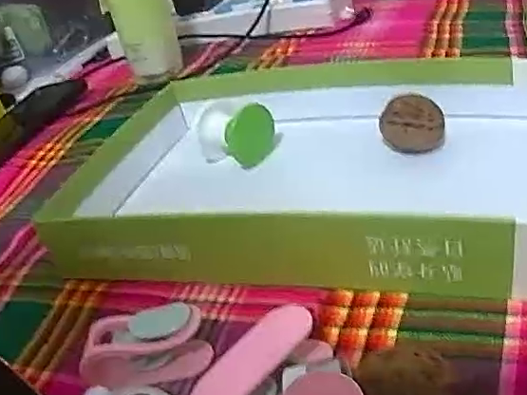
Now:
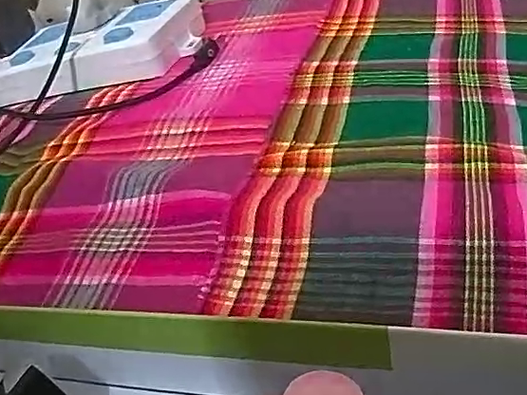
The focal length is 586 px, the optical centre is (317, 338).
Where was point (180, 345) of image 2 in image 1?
[416, 77]
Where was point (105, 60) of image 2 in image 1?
[294, 12]
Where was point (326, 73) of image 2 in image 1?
[444, 25]
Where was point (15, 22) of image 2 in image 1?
out of view
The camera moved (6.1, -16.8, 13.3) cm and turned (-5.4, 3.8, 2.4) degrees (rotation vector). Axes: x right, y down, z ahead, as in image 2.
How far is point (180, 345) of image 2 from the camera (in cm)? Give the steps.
Same point in image 1: (416, 77)
Lens distortion: too large to triangulate
Estimated depth ≈ 14.1 cm
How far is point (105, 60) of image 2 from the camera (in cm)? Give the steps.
Same point in image 1: (294, 12)
Lens distortion: too large to triangulate
Estimated depth ≈ 29.7 cm
